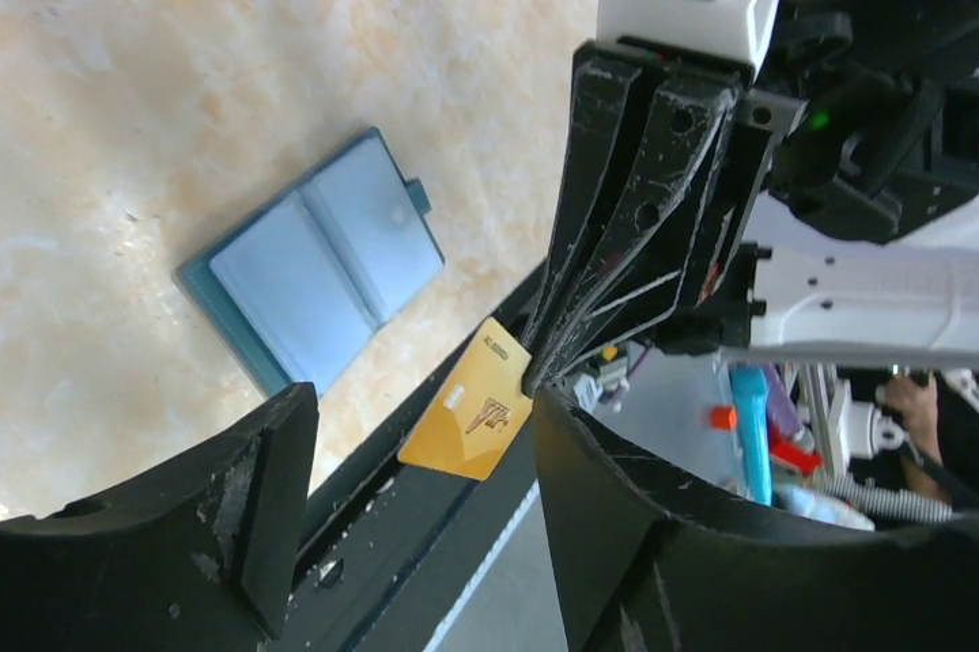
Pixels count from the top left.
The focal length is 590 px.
Question: Must the end effector translate rightward to align with the gold card? Write 1 for yes and 0 for no.
Answer: 1

